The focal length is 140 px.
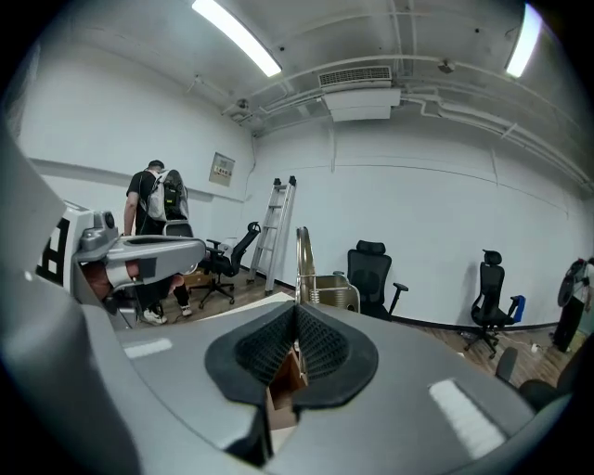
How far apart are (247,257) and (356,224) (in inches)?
147.31

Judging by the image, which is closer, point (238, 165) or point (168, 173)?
point (168, 173)

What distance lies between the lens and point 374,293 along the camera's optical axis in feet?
7.626

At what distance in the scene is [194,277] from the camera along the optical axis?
118.85 inches

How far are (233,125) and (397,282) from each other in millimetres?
6990

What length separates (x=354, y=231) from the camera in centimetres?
336.9

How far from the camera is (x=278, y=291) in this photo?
12.529 feet

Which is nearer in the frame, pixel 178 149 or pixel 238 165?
pixel 178 149

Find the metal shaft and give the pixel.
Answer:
[303, 263]

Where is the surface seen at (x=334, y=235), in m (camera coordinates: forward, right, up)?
(3.615, 1.128, 0.050)

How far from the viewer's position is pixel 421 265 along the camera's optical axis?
253.3 cm

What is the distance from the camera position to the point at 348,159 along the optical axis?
3454 mm

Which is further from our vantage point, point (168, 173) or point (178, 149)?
point (178, 149)

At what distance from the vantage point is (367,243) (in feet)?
9.516

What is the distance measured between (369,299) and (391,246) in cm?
144.1

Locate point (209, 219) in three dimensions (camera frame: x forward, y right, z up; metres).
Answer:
(4.208, -2.696, 0.579)

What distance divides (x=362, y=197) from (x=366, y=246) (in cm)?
129.2

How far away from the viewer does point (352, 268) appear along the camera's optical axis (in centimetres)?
273.8
